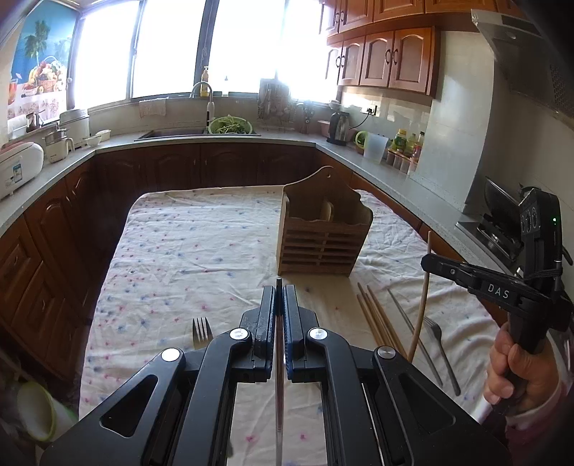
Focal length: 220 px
### Could you figure out which of point (444, 131) and point (205, 262) is farther away?
Point (444, 131).

### From this vantage point, how far off is point (351, 242) (cm)?
36.5 centimeters.

### Of point (125, 80) and point (408, 326), which sits deeper in the scene?
Point (125, 80).

